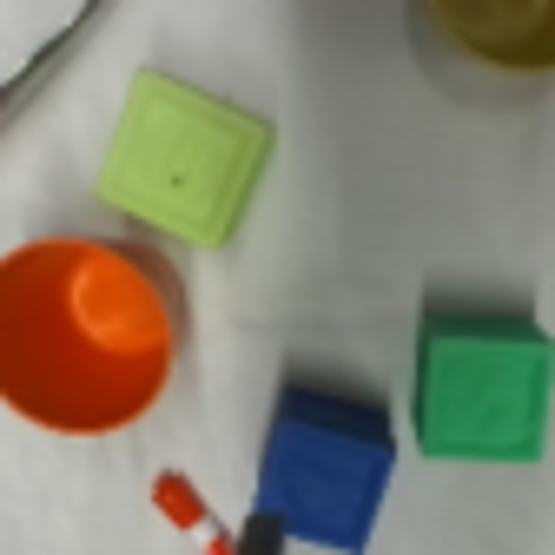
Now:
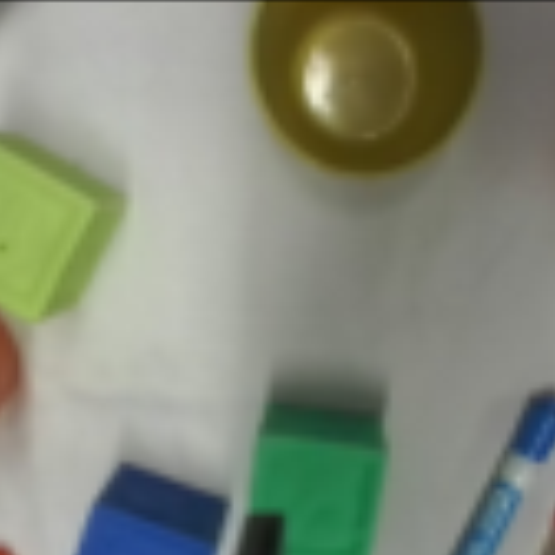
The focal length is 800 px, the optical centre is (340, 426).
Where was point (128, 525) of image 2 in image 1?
[310, 437]
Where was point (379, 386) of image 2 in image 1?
[529, 289]
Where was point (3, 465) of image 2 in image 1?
[175, 397]
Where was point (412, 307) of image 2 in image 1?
out of view
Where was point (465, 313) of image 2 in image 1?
out of view
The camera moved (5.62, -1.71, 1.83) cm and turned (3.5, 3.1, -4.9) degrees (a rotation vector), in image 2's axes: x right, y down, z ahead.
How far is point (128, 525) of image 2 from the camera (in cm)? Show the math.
Match in image 1: (310, 437)
Lens distortion: small
Corrected for the turn = (310, 437) rotated by (-3.5, -3.1, 4.9) degrees = (263, 482)
Shift in x = 263 - 128 = 135 px
Pixels from centre = 263 - 340 = -77 px
Depth = (focal length * move right - pixels from centre * move ahead) / shift = (800 * 5.62 - (-77) * 1.83) / 135 = (4496 - (-140.91)) / 135 = 4636.91 / 135 = 34.3 cm
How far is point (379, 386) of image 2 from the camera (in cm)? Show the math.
Match in image 1: (529, 289)
Lens distortion: small
Corrected for the turn = (529, 289) rotated by (-3.5, -3.1, 4.9) degrees = (491, 355)
Shift in x = 491 - 379 = 112 px
Pixels from centre = 491 - 340 = 151 px
Depth = (focal length * move right - pixels from centre * move ahead) / shift = (800 * 5.62 - 151 * 1.83) / 112 = (4496 - 276.33) / 112 = 4219.67 / 112 = 37.7 cm
